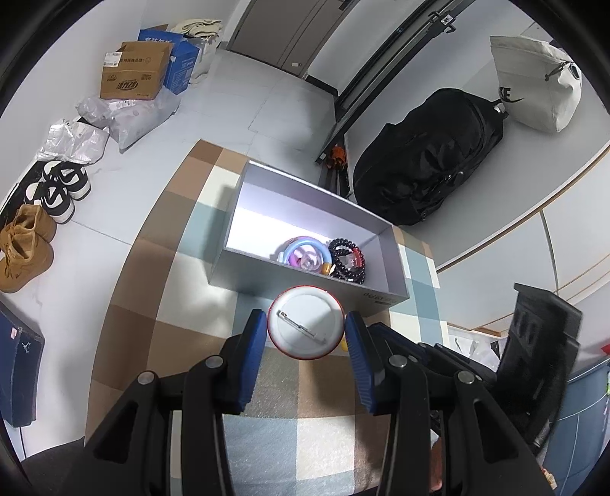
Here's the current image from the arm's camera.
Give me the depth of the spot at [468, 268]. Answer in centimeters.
roughly 50.3cm
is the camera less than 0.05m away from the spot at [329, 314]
no
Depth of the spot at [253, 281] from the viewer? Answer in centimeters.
roughly 18.2cm
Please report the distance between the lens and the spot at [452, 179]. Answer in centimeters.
roughly 43.6cm
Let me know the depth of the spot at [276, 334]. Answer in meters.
roughly 0.118m
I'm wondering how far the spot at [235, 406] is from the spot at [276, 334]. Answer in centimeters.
roughly 5.6cm
